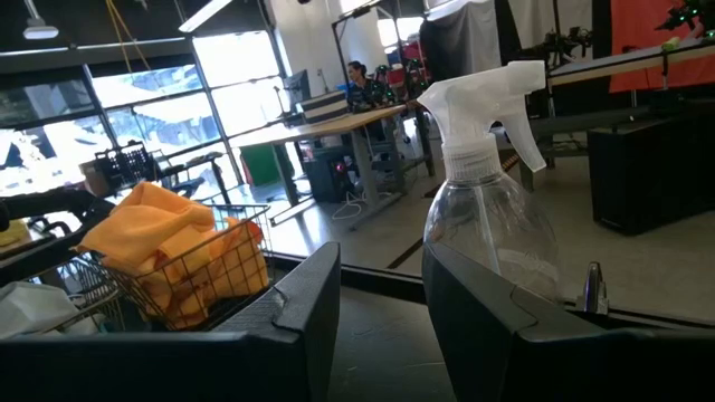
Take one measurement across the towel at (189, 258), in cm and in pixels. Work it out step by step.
Actual size ~ 21.0 cm
Edges: (126, 198), (229, 296)
Size in pixels = sqrt((229 - 126)**2 + (296 - 198)**2) = 142 px
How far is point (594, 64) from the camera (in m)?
2.266
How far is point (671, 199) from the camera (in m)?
1.856
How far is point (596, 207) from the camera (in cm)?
205.3
